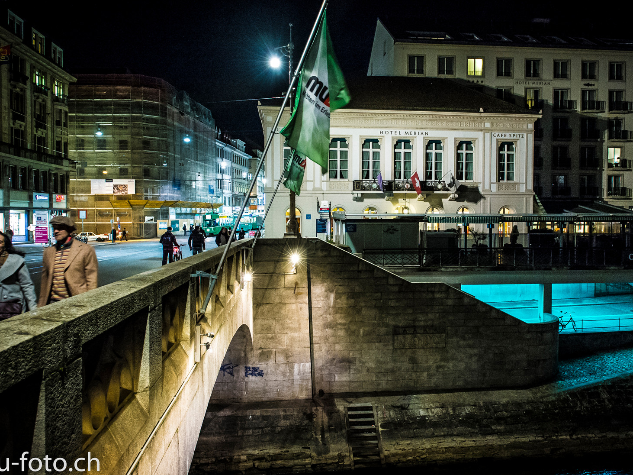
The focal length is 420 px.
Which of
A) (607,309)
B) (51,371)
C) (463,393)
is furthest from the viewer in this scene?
(607,309)

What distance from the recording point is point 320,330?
15018 millimetres

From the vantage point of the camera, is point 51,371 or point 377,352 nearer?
point 51,371

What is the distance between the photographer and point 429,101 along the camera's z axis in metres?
30.2

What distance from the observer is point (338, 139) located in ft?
95.7

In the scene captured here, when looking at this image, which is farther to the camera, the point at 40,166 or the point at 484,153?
the point at 40,166

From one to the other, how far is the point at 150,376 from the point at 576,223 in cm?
2847

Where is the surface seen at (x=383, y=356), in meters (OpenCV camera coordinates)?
(2.40, 4.21, 14.87)

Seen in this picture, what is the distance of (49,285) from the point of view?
17.6 feet

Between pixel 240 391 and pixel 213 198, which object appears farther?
pixel 213 198

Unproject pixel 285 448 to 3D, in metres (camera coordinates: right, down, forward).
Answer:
(-0.94, 6.58, 13.33)

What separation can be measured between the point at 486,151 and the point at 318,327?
21254mm

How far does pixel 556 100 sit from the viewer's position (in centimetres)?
3839

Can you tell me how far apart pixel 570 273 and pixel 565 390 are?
20.9 ft

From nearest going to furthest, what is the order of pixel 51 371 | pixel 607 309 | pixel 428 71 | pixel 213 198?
1. pixel 51 371
2. pixel 607 309
3. pixel 428 71
4. pixel 213 198

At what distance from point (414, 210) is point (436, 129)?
5991 millimetres

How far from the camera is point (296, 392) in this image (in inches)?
586

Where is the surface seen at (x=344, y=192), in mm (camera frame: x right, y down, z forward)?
(2014, -3219, 29430)

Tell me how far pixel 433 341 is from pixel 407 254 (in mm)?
4974

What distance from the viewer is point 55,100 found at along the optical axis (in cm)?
4530

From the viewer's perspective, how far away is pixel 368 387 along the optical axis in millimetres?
14830

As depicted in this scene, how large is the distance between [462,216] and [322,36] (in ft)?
50.3

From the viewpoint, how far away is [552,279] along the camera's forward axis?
18745 mm
